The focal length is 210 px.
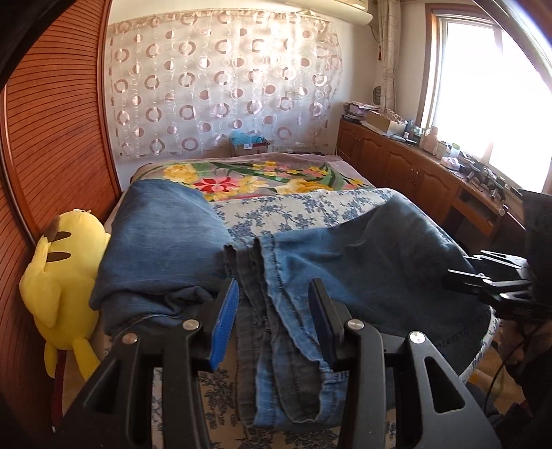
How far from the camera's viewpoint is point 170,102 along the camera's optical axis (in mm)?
1470

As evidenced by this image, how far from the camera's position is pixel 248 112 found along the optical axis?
1.780 metres

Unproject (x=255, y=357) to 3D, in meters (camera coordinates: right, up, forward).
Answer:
(-0.017, -0.113, 0.162)

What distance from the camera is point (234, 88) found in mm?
1590

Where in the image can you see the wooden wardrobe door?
[51, 137]

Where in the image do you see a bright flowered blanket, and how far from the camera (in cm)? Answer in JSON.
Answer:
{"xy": [259, 180], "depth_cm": 112.5}

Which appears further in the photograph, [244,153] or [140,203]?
[244,153]

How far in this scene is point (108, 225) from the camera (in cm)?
67.6

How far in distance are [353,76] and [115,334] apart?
2582mm

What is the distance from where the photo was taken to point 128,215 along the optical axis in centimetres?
26.4

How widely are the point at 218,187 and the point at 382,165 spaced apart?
140.7 cm

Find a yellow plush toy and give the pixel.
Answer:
(62, 276)

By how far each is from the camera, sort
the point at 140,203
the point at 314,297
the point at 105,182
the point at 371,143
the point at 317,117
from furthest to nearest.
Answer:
the point at 317,117 > the point at 371,143 > the point at 105,182 > the point at 140,203 > the point at 314,297

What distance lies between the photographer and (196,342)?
67mm

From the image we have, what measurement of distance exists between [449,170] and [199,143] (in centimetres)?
208.4

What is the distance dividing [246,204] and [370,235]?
0.836ft

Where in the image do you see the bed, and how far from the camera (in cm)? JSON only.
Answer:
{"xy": [293, 207], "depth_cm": 42.4}

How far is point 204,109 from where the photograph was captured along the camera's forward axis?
162.1 cm

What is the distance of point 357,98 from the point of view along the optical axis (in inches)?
75.20

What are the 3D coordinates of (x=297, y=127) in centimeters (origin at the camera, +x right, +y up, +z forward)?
(23.6, 102.5, 196.5)

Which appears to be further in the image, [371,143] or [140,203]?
[371,143]
